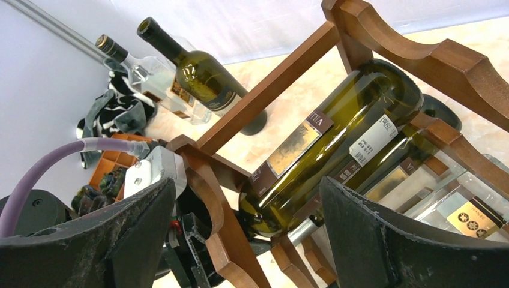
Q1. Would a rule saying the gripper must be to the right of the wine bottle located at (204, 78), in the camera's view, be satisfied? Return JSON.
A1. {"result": "yes"}

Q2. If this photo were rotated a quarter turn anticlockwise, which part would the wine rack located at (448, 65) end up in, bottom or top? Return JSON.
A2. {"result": "top"}

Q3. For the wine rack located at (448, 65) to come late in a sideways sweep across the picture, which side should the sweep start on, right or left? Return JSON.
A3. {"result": "left"}

